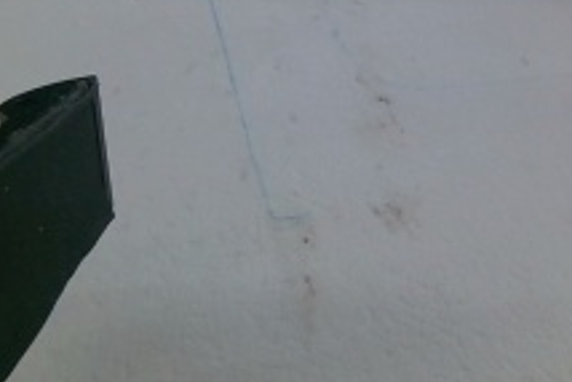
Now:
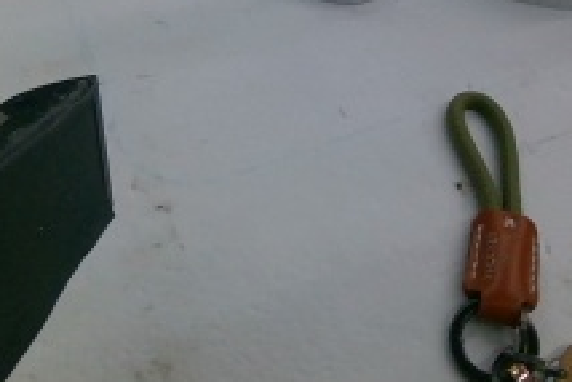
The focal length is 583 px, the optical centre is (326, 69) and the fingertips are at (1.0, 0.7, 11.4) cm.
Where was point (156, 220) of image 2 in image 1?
[378, 108]
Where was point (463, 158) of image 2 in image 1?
out of view
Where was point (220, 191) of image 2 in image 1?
[428, 97]
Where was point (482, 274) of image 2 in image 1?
out of view
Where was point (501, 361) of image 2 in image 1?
out of view
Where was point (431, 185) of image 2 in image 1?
out of view
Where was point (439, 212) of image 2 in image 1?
out of view
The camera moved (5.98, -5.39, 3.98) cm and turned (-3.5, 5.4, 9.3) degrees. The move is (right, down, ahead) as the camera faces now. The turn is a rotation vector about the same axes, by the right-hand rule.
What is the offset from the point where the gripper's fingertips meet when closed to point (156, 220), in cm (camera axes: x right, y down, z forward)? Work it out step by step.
In image 1: (378, 108)
Lens distortion: small
Corrected for the turn = (378, 108) rotated by (3.5, -5.4, -9.3) degrees = (326, 68)
Shift in x = 326 - 156 = 170 px
Pixels from centre = 326 - 326 = 0 px
Depth = (focal length · move right - pixels from centre · move ahead) / shift = (583 · 5.98 - 0 · 3.98) / 170 = (3486.34 - 0) / 170 = 3486.34 / 170 = 20.5 cm
Right of the camera = (x - centre x) · depth / focal length = (156 - 326) · 20.5 / 583 = -6.0 cm
Down from the camera = (y - centre y) · depth / focal length = (220 - 69) · 20.5 / 583 = 5.3 cm
Offset = (right, down, depth) - fingertips = (-6.0, 5.3, 20.5) - (1.0, 0.7, 11.4) = (-7.0, 4.6, 9.1) cm
Would the fingertips close on that exact spot? no
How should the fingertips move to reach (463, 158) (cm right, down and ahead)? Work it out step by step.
In image 1: out of view, so can't triangulate
Depth ≈ 23.9 cm
Right of the camera = (x - centre x) · depth / focal length = (463 - 326) · 23.9 / 583 = 5.6 cm
Down from the camera = (y - centre y) · depth / focal length = (158 - 69) · 23.9 / 583 = 3.6 cm
Offset = (right, down, depth) - fingertips = (5.6, 3.6, 23.9) - (1.0, 0.7, 11.4) = (4.6, 2.9, 12.5) cm
Would the fingertips close on that exact spot? no
